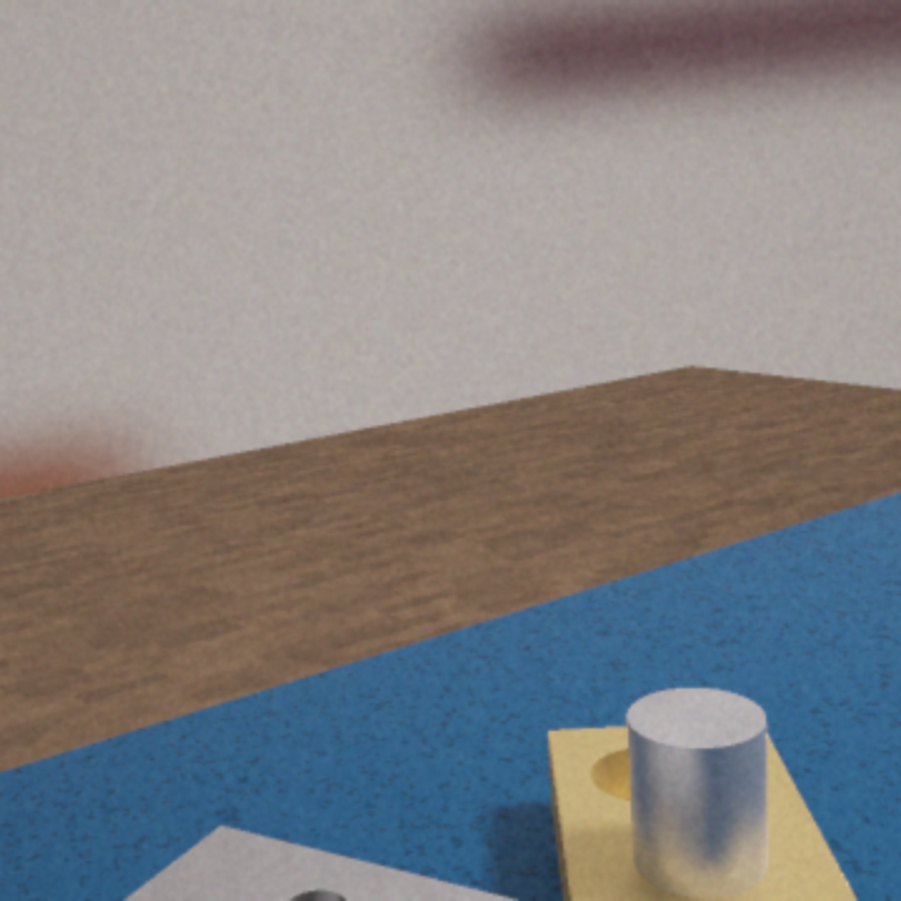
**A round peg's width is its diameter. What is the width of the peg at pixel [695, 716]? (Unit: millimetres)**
29 mm

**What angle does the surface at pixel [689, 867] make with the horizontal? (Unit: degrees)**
90°

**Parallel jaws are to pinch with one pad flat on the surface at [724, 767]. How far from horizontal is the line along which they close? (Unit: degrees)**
0°

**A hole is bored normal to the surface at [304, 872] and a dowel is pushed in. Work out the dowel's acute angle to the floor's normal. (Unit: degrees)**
0°

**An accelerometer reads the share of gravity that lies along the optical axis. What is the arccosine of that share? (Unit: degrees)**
78°

